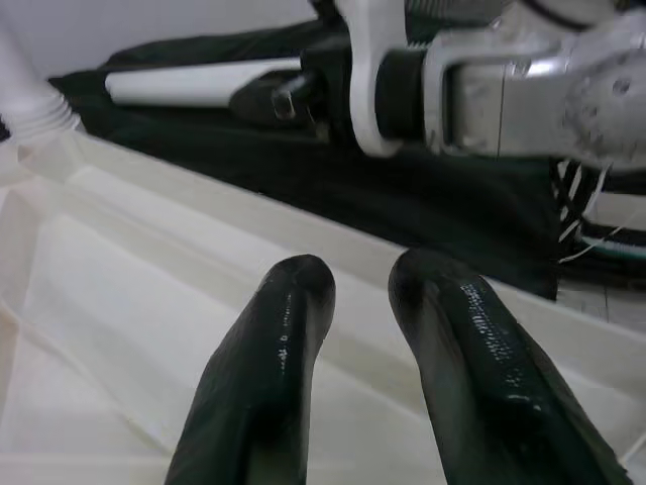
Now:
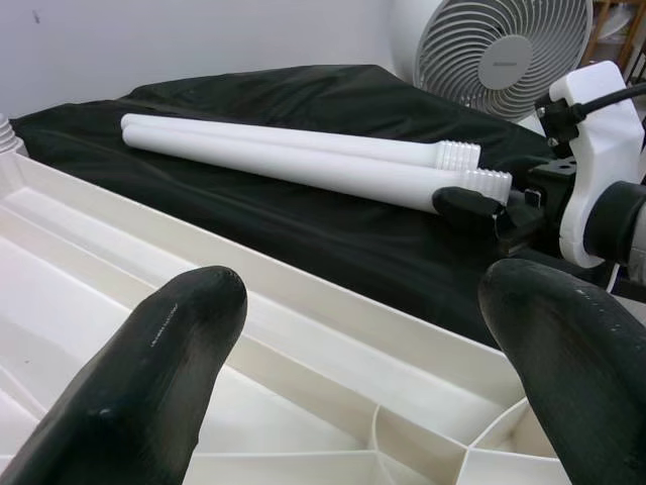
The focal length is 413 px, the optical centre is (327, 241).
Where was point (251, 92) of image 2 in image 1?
[224, 42]
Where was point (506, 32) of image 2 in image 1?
out of view
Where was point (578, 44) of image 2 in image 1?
out of view
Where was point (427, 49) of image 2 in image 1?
out of view
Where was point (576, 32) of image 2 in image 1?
out of view
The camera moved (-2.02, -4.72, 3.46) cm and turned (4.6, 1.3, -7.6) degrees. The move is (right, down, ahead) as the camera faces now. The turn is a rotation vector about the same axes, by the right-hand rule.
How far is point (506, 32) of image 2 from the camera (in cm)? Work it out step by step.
Match in image 1: out of view, so can't triangulate
Depth by eye ≈ 53.2 cm
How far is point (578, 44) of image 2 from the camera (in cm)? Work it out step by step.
Match in image 1: out of view, so can't triangulate
Depth by eye ≈ 55.3 cm
